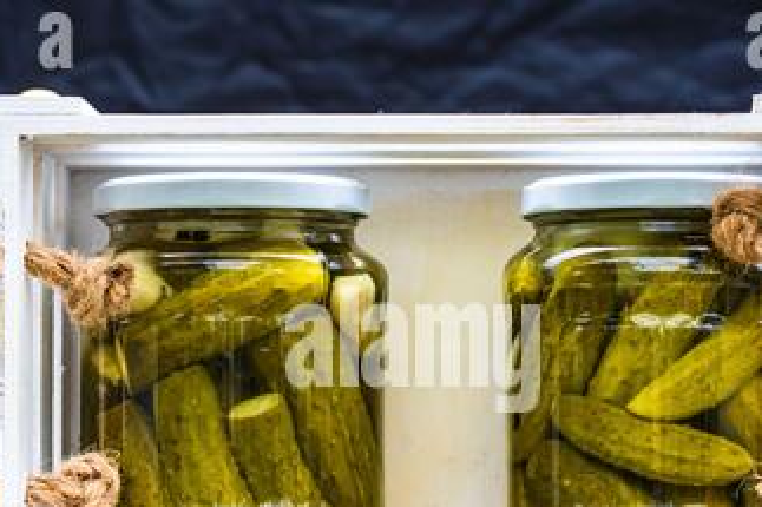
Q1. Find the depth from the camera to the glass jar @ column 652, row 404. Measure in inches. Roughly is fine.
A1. That's 42 inches.

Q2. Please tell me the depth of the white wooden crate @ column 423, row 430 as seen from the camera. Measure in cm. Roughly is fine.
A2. The camera is 115 centimeters from the white wooden crate @ column 423, row 430.

